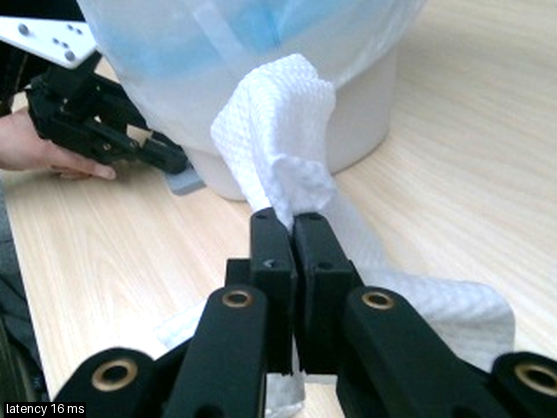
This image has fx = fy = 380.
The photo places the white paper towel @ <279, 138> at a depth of 12.0 cm.
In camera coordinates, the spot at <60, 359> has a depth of 26.3 cm.
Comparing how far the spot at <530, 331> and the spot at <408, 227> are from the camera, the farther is the spot at <408, 227>.
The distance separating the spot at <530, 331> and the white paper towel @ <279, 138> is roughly 19.9 cm.
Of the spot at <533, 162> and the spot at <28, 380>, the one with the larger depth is the spot at <28, 380>.
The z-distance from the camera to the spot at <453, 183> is 29.7 cm.
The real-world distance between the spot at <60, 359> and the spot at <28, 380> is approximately 14.1 cm.
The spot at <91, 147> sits 30.5 cm from the camera.
